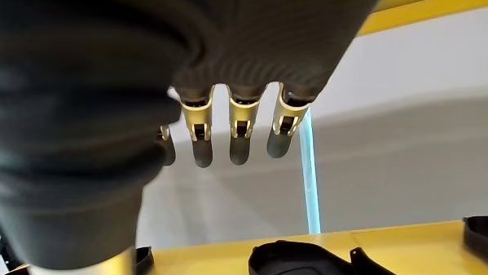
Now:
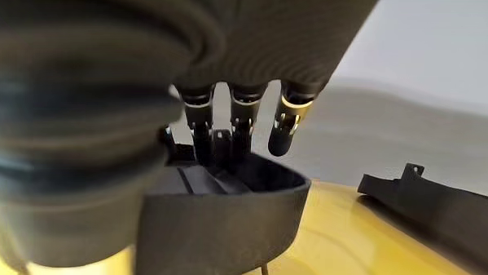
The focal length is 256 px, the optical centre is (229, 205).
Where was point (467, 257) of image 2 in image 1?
out of view
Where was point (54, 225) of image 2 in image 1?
on the gripper
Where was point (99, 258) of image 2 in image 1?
on the gripper
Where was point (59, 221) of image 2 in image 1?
on the gripper
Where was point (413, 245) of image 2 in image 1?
out of view
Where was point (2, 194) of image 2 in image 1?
on the gripper
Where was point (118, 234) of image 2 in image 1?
on the gripper
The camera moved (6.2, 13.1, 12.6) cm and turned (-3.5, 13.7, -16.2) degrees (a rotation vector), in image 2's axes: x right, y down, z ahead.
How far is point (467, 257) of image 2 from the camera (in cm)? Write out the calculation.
In image 1: out of view, so can't triangulate
Depth by eye ≈ 22.2 cm
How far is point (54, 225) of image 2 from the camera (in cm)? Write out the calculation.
In image 1: it moves with the camera, so can't triangulate
Depth by eye ≈ 6.3 cm
